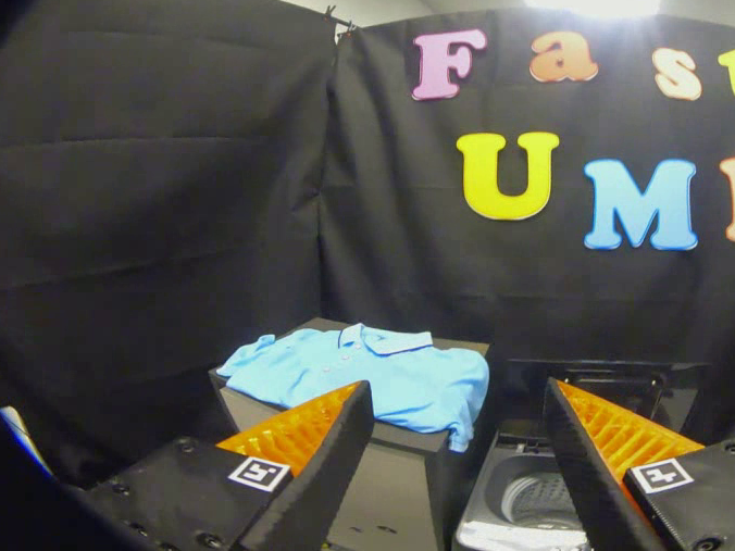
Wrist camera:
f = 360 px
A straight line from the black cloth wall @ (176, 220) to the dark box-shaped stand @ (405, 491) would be 90cm long.
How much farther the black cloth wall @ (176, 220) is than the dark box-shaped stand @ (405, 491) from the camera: 49cm.
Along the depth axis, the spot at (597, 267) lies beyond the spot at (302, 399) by 43cm.
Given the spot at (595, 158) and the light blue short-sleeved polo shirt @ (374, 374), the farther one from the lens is the spot at (595, 158).
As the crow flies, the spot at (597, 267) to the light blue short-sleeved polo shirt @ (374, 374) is 78cm.
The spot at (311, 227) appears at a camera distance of 121cm.
